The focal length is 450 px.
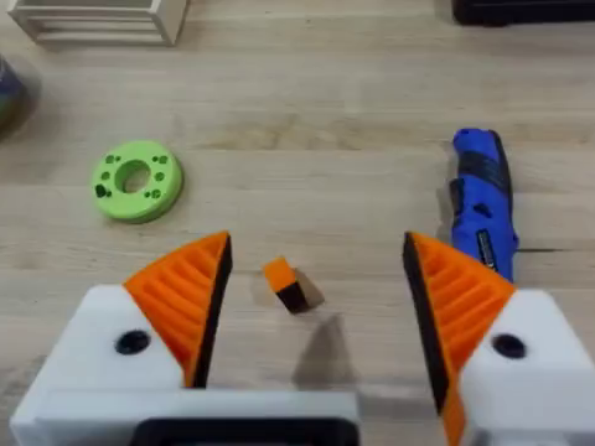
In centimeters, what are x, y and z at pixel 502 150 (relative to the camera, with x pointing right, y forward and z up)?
(19.0, 41.4, 6.7)

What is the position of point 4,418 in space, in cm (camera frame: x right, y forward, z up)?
(-25.8, 40.9, -17.2)

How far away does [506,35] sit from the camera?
496 millimetres

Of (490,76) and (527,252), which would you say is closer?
(527,252)

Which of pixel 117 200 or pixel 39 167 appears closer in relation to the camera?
pixel 117 200

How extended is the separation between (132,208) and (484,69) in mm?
396

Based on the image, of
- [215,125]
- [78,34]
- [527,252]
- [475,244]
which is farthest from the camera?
[78,34]

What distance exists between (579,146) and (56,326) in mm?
534

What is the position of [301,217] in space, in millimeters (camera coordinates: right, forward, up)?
(4, 446, 6)

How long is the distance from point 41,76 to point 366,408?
0.523 meters

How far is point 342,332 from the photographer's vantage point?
1.315 ft

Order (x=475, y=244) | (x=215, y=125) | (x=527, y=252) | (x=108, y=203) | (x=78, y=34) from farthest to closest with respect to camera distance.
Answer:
(x=78, y=34) → (x=215, y=125) → (x=108, y=203) → (x=527, y=252) → (x=475, y=244)

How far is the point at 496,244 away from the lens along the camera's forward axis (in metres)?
0.371

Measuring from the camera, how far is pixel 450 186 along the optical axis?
41.5 centimetres

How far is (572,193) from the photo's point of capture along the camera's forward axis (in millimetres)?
421

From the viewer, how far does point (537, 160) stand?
438mm

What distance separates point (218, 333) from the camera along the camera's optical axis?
0.414 metres

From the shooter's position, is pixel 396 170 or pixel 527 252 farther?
pixel 396 170

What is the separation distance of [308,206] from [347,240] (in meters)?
0.054

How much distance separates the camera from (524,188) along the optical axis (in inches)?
16.89

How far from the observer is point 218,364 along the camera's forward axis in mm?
404

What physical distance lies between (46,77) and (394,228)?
0.450 metres

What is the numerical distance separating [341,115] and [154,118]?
0.209 meters
